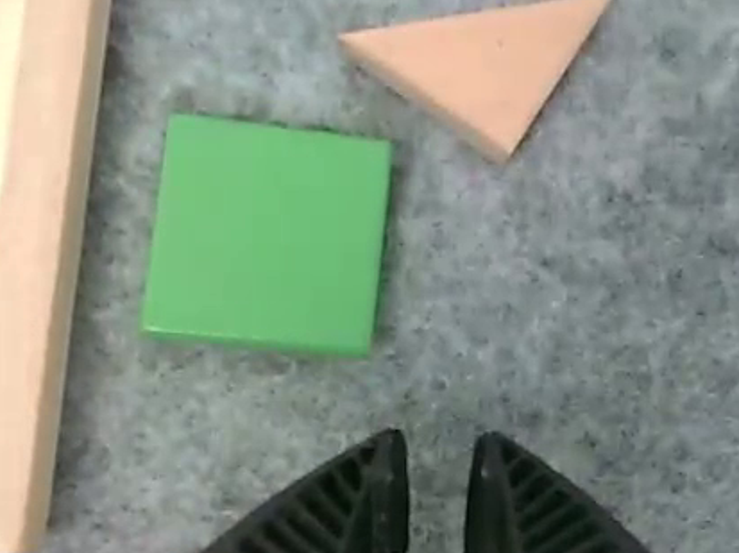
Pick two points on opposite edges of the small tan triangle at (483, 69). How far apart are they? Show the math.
Physical size ≈ 2.4 cm
Opposite edges: (474, 10), (498, 161)
Apparent size = √((498 − 474)² + (161 − 10)²) = 153 px
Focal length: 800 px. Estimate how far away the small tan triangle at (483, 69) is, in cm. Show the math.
Depth = focal length × physical size / apparent size = 800 × 2.4 / 153 = 12.5 cm
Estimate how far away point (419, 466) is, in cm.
13.1
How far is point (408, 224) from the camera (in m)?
0.134
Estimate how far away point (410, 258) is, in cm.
13.3
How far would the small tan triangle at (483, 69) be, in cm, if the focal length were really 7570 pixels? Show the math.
Depth = focal length × physical size / apparent size = 7570 × 2.4 / 153 = 118.7 cm
